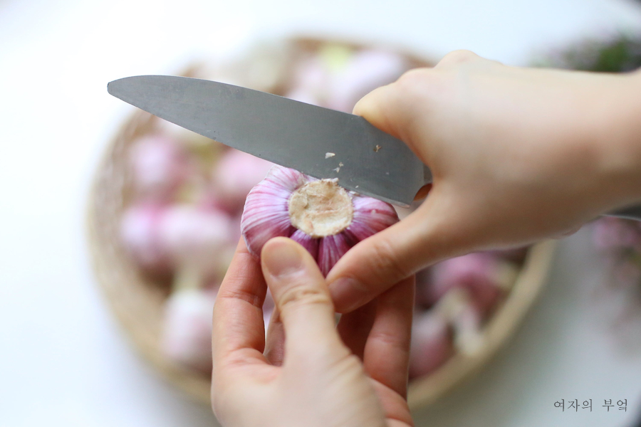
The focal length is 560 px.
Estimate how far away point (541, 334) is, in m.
0.335
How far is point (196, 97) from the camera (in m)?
0.222
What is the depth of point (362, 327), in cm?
26.6
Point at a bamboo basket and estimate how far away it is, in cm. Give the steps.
Pixel: (150, 291)
Edge pixels: (86, 223), (517, 327)
Apparent span = √((517 - 86)² + (327 - 223)²) = 443 px
Physical span ≈ 25.2 cm
Distance from the camera = focal length × physical span / apparent span = 560 × 25.2 / 443 = 31.9 cm
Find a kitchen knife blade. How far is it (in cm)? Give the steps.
Pixel: (283, 132)
Edge pixels: (112, 81), (429, 181)
Apparent span = √((429 - 112)² + (181 - 81)²) = 332 px
Physical span ≈ 13.2 cm
Distance from the camera = focal length × physical span / apparent span = 560 × 13.2 / 332 = 22.3 cm
